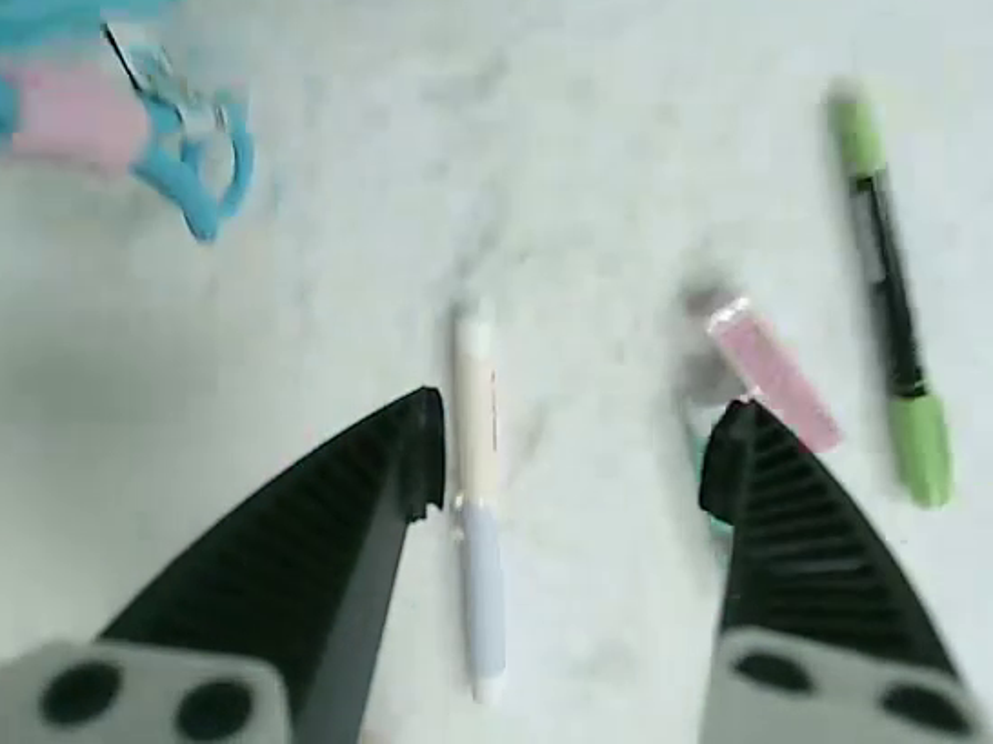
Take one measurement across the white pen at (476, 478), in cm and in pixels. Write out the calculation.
Physical size ~ 13.2 cm
Edges: (470, 306), (484, 697)
Size in the image = sqrt((484 - 470)**2 + (697 - 306)**2) = 391 px
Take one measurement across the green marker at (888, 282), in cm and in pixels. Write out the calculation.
Physical size ~ 14.1 cm
Edges: (850, 88), (933, 506)
Size in the image = sqrt((933 - 850)**2 + (506 - 88)**2) = 426 px
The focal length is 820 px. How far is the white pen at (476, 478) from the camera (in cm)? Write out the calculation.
Depth = focal length * physical size / size in the image = 820 * 13.2 / 391 = 27.7 cm
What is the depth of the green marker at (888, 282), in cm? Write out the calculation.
Depth = focal length * physical size / size in the image = 820 * 14.1 / 426 = 27.1 cm
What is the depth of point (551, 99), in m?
0.26
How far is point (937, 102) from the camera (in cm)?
26.8
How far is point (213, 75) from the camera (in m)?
0.26
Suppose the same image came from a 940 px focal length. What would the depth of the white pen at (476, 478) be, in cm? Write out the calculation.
Depth = focal length * physical size / size in the image = 940 * 13.2 / 391 = 31.7 cm
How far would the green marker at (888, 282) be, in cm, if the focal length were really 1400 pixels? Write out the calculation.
Depth = focal length * physical size / size in the image = 1400 * 14.1 / 426 = 46.3 cm
